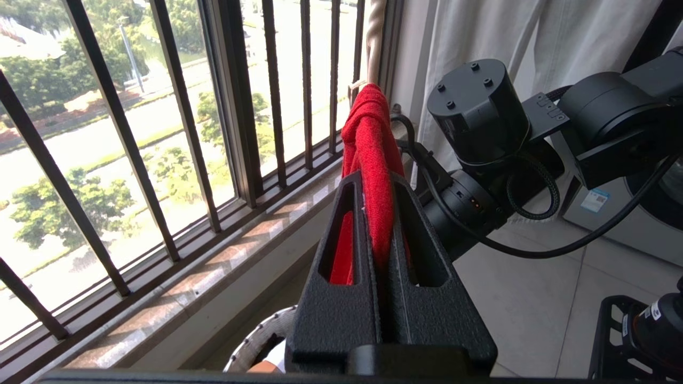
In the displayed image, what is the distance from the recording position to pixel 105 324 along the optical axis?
0.780 meters

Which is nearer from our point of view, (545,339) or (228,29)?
(228,29)

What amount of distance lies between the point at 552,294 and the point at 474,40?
1.002 metres

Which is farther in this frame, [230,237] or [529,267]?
[529,267]

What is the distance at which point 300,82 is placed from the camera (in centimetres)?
106.0

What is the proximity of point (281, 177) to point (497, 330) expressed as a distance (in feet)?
2.877

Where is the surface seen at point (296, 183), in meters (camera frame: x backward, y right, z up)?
(-1.170, -0.146, 0.036)

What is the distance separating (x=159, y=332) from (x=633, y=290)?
1606 millimetres

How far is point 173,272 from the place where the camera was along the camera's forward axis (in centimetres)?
87.9

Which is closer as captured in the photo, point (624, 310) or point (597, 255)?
point (624, 310)

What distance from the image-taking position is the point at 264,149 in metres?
1.048

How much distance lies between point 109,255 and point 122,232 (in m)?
0.066

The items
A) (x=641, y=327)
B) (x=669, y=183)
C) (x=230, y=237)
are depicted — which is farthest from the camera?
(x=669, y=183)

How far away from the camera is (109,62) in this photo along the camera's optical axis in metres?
0.621

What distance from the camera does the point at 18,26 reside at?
0.506 m

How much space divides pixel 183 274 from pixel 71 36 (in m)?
0.581

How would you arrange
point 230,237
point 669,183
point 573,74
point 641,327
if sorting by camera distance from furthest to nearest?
point 669,183 > point 230,237 > point 573,74 > point 641,327

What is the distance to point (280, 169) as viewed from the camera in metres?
1.088

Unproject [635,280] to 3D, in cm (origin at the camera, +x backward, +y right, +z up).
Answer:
(-133.3, 114.7, -33.7)

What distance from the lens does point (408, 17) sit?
1380 millimetres

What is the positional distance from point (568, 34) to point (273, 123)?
0.715 meters

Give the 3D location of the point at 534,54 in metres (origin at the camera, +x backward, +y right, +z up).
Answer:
(-0.734, 0.414, 0.298)

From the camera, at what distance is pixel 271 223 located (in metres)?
1.103
